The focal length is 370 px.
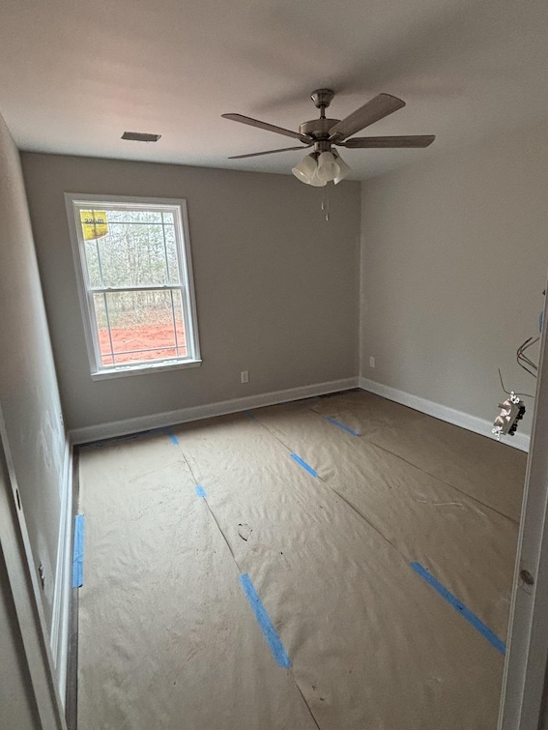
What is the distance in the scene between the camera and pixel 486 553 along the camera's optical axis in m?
1.98

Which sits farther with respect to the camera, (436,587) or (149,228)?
(149,228)

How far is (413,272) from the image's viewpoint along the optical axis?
3.76m

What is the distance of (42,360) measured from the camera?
2.45m

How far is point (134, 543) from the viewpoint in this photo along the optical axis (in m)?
2.23

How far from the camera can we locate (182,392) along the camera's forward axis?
3889 millimetres

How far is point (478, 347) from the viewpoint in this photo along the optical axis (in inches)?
127

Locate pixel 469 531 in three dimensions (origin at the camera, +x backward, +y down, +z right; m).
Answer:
(-2.15, 0.97, 1.14)

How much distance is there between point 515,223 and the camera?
2.80 meters

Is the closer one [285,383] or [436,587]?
[436,587]

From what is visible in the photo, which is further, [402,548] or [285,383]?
[285,383]

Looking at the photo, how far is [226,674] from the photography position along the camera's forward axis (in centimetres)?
146

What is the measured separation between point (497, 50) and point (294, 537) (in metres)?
2.65

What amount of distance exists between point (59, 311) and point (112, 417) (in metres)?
1.07

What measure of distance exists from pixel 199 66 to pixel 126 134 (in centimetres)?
115

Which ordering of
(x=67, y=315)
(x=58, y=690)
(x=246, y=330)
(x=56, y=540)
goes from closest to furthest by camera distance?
(x=58, y=690) → (x=56, y=540) → (x=67, y=315) → (x=246, y=330)

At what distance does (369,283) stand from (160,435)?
9.37ft

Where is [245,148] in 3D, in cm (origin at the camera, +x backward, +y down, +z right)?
(-299, -174, -23)

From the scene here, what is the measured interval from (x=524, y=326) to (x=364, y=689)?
2666 millimetres

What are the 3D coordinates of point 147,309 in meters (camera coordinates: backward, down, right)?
(-3.66, -0.54, -1.23)

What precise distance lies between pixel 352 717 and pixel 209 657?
1.92 ft

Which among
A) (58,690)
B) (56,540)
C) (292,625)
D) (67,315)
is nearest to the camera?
(58,690)

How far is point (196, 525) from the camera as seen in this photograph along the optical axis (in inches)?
92.5
